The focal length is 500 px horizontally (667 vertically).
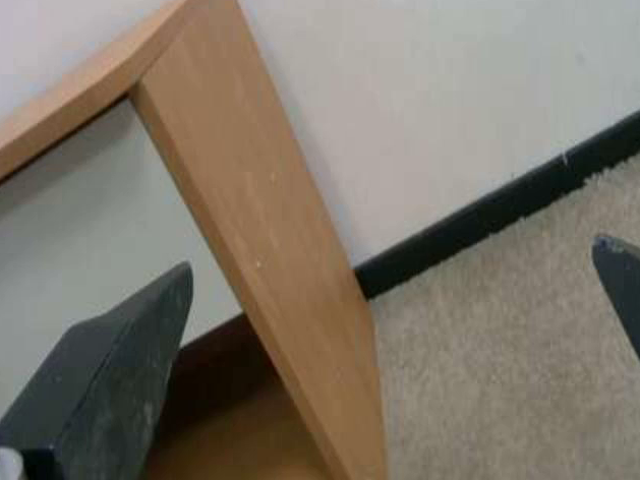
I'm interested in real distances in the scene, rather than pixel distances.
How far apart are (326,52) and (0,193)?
1.433ft

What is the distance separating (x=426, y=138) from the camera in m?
0.74

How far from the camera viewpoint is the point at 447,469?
583 mm

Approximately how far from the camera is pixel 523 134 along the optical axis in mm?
746

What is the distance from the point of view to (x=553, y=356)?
1.976 feet

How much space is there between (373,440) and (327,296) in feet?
0.46

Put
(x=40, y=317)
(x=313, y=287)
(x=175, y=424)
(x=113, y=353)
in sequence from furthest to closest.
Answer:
1. (x=175, y=424)
2. (x=313, y=287)
3. (x=40, y=317)
4. (x=113, y=353)

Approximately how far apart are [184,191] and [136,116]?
5.1 centimetres

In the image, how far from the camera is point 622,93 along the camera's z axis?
721 mm

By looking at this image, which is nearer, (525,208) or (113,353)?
(113,353)

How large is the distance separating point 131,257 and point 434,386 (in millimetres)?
433

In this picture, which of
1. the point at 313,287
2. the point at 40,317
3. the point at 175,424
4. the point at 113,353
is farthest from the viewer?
the point at 175,424

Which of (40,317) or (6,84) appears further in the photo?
(6,84)

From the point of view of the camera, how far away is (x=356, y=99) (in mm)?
718

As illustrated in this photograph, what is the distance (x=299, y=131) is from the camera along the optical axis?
73.1 centimetres

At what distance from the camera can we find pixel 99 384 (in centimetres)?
8.7

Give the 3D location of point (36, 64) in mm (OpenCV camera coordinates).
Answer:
(-380, -178, 687)

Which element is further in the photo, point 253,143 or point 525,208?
point 525,208

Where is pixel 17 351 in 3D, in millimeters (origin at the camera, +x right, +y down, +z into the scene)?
(-245, 68, 424)

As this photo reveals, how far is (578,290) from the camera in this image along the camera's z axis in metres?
0.64

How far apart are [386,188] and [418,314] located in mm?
157

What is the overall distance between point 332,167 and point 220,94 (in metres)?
0.31

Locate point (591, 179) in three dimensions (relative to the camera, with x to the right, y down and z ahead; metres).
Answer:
(0.441, -0.073, 0.771)
